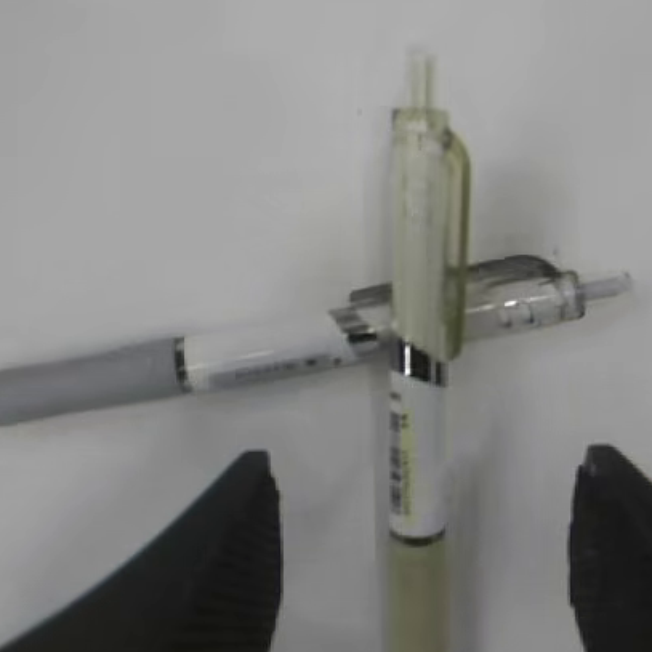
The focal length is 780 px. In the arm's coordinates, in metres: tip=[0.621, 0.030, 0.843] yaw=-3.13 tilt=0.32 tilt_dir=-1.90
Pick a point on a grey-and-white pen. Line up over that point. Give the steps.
Grey-and-white pen: pixel (157, 369)
Where the gripper would land: (400, 413)
Gap right in the picture ≈ -0.047 m
Gap up in the picture ≈ 0.009 m
Picture right, in the arm's axes = (cos(yaw), sin(yaw)) = (cos(-3.13), sin(-3.13)) = (-1.000, -0.012)
Picture up, in the arm's axes = (-sin(yaw), cos(yaw)) = (0.012, -1.000)
Move = gap right * picture right + gap up * picture up = -0.047 * (-1.000, -0.012) + 0.009 * (0.012, -1.000) = (0.047, -0.008) m
Target = tip + move = (0.621, 0.030) + (0.047, -0.008) = (0.668, 0.022) m
Distance to move = sqrt(0.047^2 + (-0.008)^2) = 0.048 m
Lined up before the move (within 0.02 m)? 0.048 >= 0.02, so no
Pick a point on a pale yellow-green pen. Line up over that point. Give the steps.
Pale yellow-green pen: pixel (428, 210)
Where the gripper would land: (400, 413)
Gap right in the picture ≈ 0.005 m
Gap up in the picture ≈ 0.040 m
Picture right, in the arm's axes = (cos(yaw), sin(yaw)) = (cos(-3.13), sin(-3.13)) = (-1.000, -0.012)
Picture up, in the arm's axes = (-sin(yaw), cos(yaw)) = (0.012, -1.000)
Move = gap right * picture right + gap up * picture up = 0.005 * (-1.000, -0.012) + 0.040 * (0.012, -1.000) = (-0.005, -0.040) m
Target = tip + move = (0.621, 0.030) + (-0.005, -0.040) = (0.616, -0.010) m
Distance to move = sqrt((-0.005)^2 + (-0.040)^2) = 0.040 m
Lined up before the move (within 0.02 m)? 0.040 >= 0.02, so no
